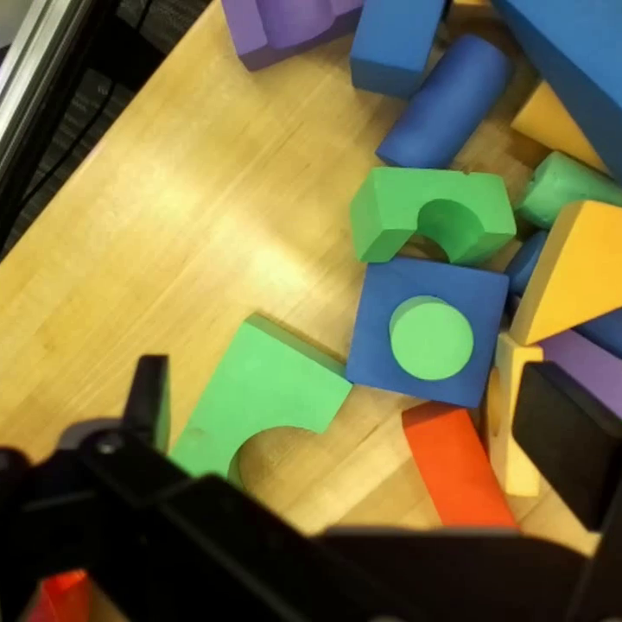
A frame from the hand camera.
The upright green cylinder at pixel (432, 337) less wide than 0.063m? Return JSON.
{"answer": true}
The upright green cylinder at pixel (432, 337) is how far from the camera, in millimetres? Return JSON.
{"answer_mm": 308}
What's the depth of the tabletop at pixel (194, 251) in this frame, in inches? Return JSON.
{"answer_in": 16.4}
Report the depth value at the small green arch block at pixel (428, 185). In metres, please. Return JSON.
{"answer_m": 0.333}
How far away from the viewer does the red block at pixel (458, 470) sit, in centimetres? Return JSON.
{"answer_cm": 36.1}
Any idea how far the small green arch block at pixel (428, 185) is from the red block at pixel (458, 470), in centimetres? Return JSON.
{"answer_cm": 16.1}
